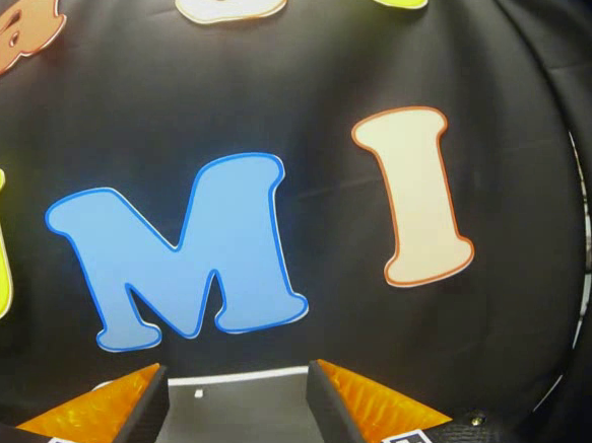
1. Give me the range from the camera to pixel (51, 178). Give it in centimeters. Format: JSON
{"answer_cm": 36}
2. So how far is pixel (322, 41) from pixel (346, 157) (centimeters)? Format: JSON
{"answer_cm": 22}
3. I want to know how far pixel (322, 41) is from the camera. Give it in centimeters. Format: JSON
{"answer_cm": 45}
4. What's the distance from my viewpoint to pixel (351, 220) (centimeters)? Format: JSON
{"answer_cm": 46}
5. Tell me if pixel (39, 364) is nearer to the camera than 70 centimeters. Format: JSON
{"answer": true}
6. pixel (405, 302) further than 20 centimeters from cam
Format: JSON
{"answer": true}
